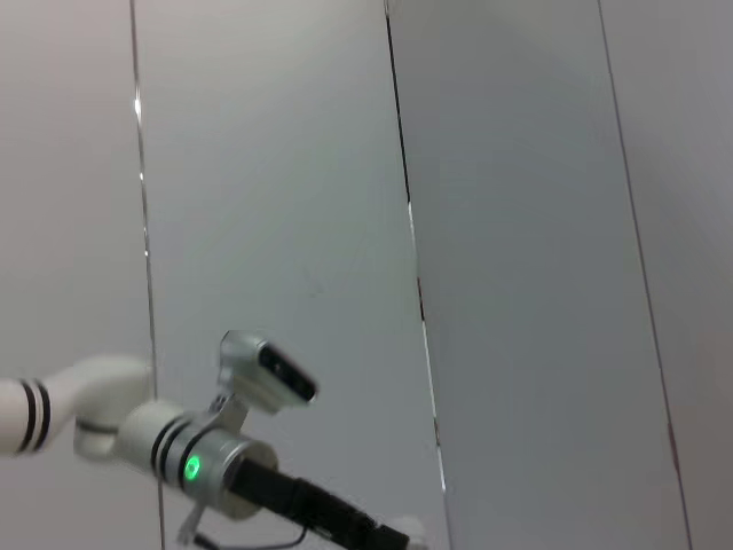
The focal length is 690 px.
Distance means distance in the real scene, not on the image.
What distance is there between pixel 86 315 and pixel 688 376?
0.698 m

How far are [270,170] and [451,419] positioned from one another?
1.491ft

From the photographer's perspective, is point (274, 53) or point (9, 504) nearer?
point (9, 504)

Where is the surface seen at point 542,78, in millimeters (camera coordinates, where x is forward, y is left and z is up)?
(864, -208, 246)

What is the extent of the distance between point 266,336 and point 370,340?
0.161 meters

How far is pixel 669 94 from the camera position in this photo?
28.22 inches

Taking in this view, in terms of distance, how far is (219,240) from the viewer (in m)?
0.963

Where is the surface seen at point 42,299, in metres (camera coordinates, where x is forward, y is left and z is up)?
(0.855, 0.405, -0.028)

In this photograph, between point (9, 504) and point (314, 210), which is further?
point (314, 210)

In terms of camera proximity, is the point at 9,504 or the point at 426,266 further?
the point at 426,266

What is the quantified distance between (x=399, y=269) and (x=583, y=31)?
1.424 feet

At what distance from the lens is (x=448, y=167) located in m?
1.020

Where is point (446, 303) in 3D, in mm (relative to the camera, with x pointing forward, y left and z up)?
(1037, -108, -40)

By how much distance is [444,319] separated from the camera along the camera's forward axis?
1.041 metres

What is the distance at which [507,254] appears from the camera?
92.0cm

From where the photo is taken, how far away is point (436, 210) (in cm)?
104.8

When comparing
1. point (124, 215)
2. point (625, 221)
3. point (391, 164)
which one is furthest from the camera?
point (391, 164)

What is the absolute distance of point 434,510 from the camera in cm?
103.8

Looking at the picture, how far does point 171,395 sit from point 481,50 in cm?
62.2

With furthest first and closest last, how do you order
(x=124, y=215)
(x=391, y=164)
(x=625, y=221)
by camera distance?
1. (x=391, y=164)
2. (x=124, y=215)
3. (x=625, y=221)

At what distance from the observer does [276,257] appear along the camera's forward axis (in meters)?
0.995

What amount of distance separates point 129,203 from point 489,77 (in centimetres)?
50.9

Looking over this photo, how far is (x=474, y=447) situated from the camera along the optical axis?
3.242 ft
